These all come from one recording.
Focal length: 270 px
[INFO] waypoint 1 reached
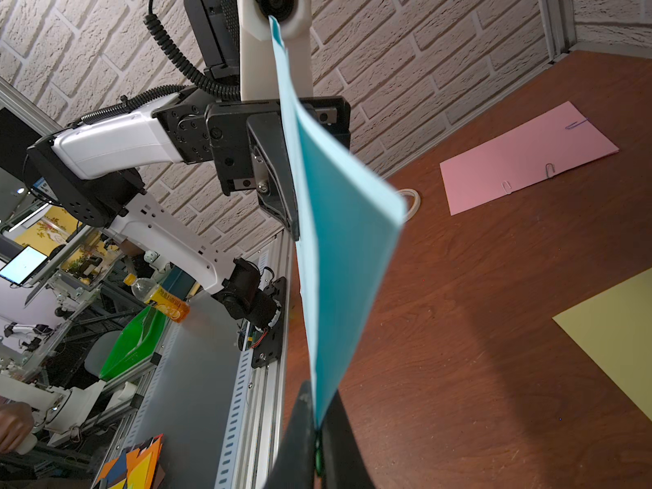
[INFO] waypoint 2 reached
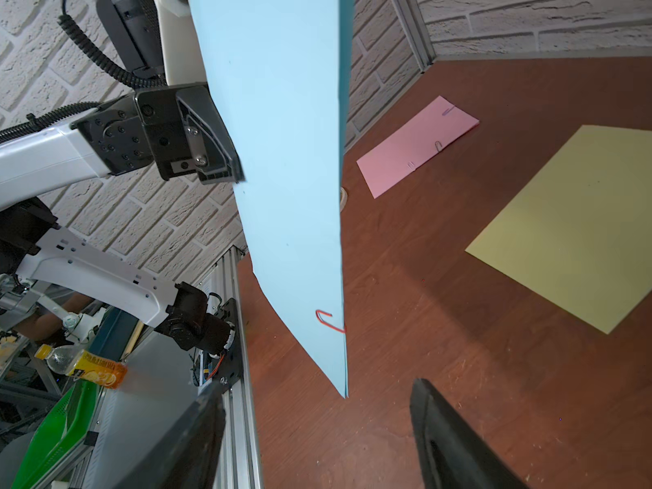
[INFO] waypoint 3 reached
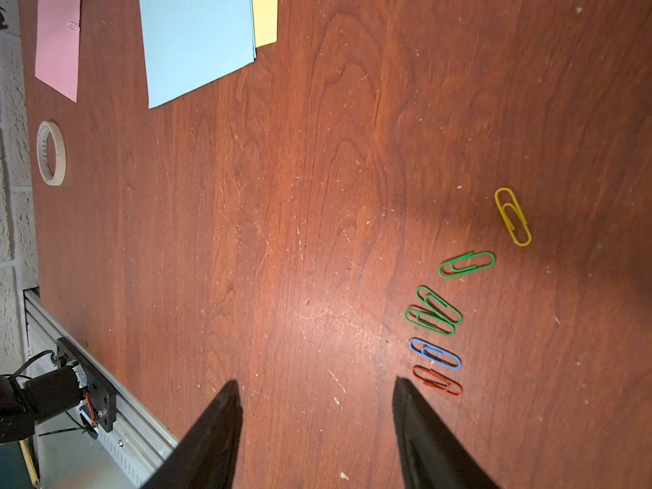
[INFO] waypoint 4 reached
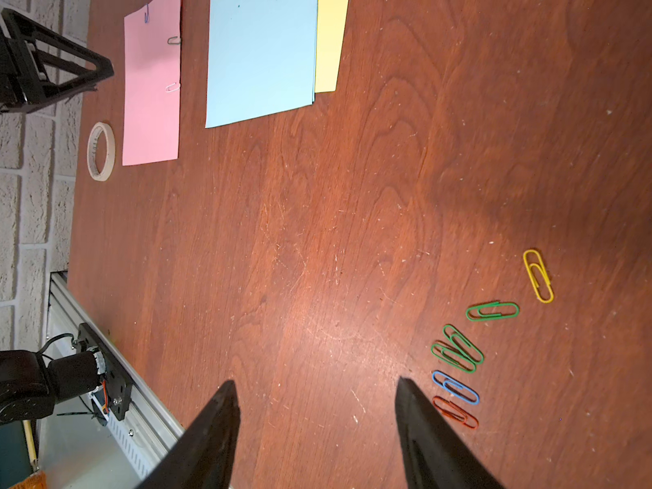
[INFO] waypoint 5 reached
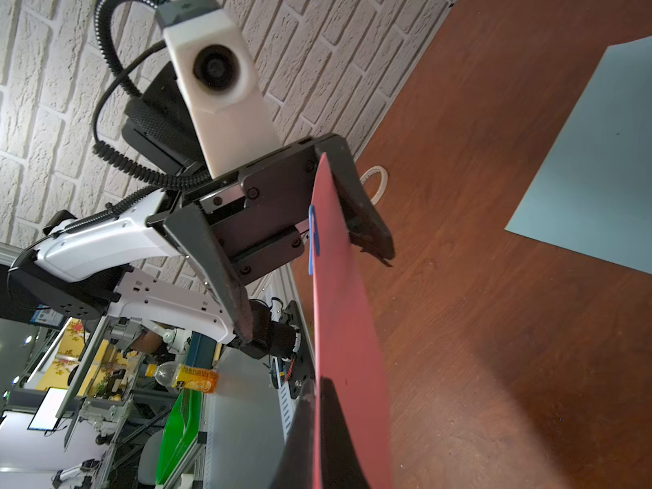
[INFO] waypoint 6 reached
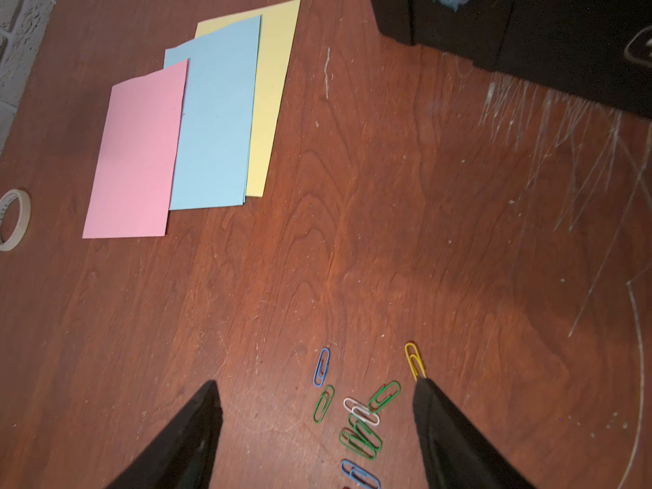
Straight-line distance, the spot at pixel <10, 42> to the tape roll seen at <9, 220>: 35.9 centimetres.
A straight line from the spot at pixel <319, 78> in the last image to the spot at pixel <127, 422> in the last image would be 37.3 centimetres long.
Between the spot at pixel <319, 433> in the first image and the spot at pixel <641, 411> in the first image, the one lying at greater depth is the spot at pixel <641, 411> in the first image.
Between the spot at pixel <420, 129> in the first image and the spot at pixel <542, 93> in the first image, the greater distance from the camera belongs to the spot at pixel <420, 129> in the first image.
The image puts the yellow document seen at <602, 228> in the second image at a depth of 27.9 centimetres.
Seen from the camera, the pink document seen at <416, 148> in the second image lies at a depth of 52.8 centimetres.
